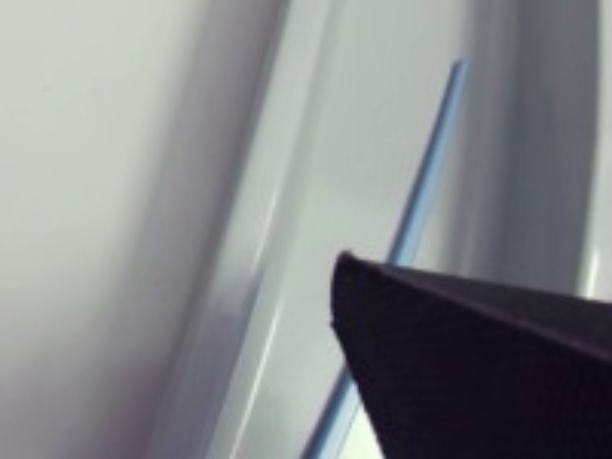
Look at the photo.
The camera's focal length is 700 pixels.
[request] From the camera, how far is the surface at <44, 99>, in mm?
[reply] 187 mm
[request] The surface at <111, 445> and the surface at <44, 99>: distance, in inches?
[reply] 4 in
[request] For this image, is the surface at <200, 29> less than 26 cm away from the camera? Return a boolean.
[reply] True
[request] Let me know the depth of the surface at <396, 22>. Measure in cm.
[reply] 22 cm
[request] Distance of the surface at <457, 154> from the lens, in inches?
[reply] 8 in
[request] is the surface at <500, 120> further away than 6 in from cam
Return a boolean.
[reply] True
